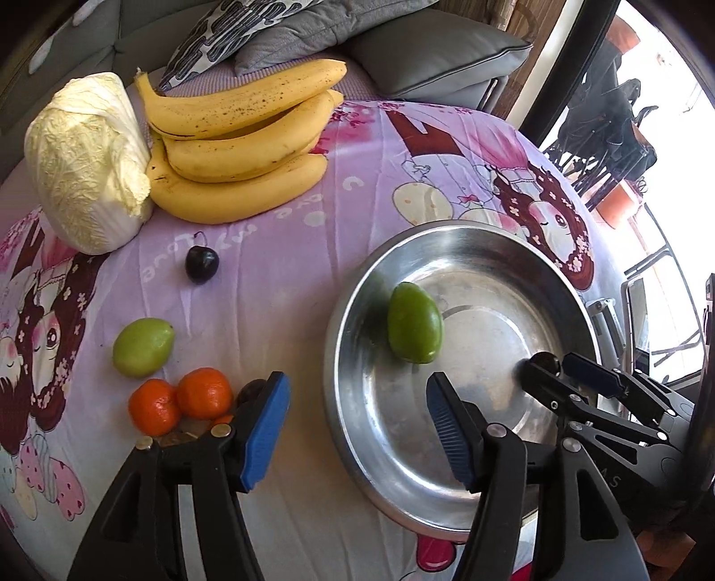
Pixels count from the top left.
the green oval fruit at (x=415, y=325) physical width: 3 centimeters
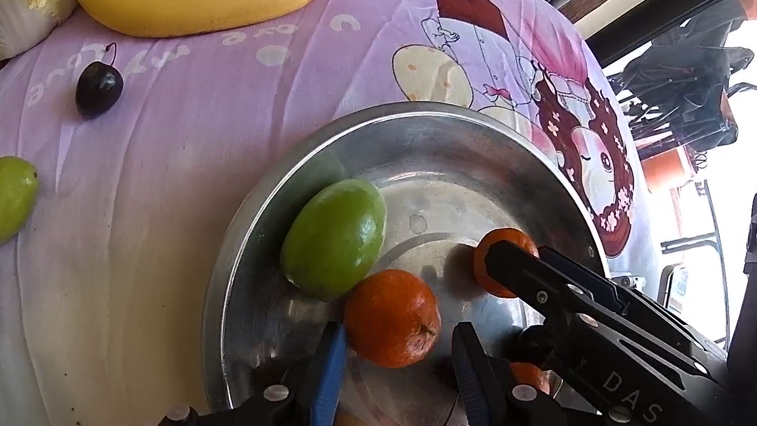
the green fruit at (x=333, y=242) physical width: 3 centimeters
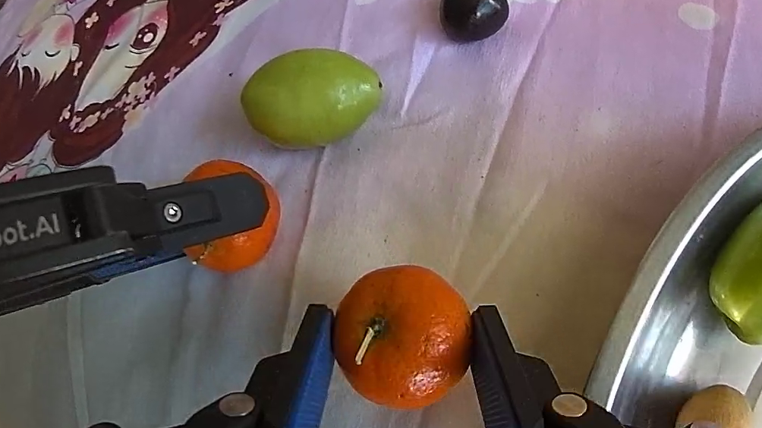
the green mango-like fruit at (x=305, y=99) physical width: 5 centimeters
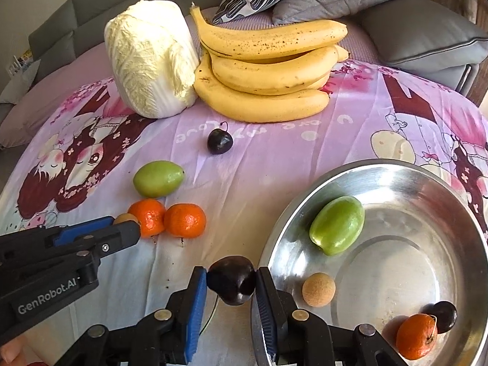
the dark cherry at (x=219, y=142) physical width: 3 centimeters
